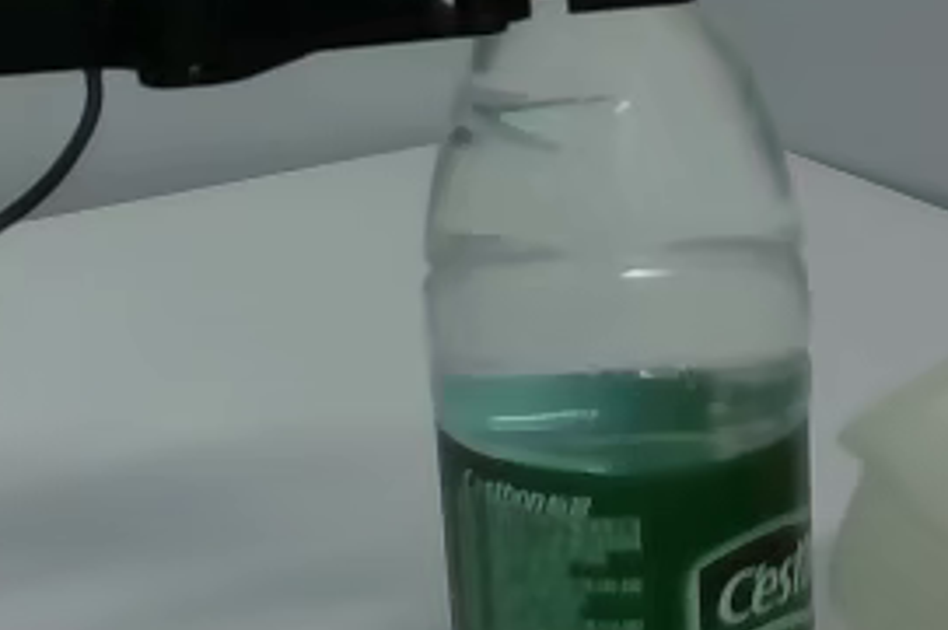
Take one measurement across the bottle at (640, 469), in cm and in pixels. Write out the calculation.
True span ~ 5.6 cm
Edges: (442, 473), (805, 466)
Apparent span = sqrt((805 - 442)**2 + (473 - 466)**2) = 363 px
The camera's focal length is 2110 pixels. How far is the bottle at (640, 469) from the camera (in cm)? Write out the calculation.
Distance = focal length * true span / apparent span = 2110 * 5.6 / 363 = 32.6 cm
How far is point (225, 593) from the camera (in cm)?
46.6
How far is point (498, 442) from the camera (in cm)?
32.0
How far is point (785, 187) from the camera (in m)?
0.319
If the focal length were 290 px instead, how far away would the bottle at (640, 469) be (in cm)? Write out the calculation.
Distance = focal length * true span / apparent span = 290 * 5.6 / 363 = 4.5 cm
